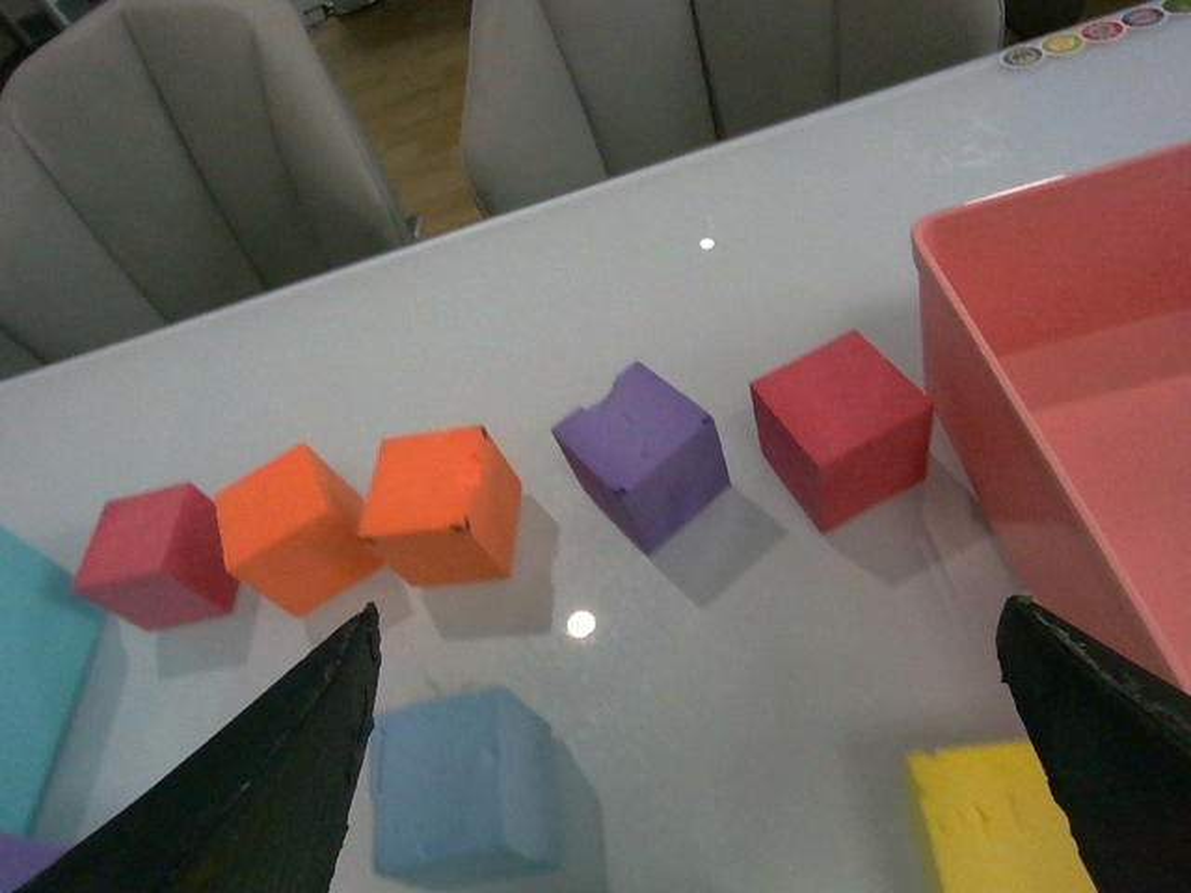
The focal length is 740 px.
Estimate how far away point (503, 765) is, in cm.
28.2
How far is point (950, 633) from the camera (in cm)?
32.6
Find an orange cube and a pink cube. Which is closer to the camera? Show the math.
Orange cube: at (443, 497), depth ≈ 37.0 cm
Pink cube: at (842, 417), depth ≈ 33.3 cm
Depths: 33.3 < 37.0
Closer to the camera: pink cube
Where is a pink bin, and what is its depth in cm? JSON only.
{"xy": [1085, 540], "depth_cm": 23.1}
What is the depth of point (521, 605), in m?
0.397
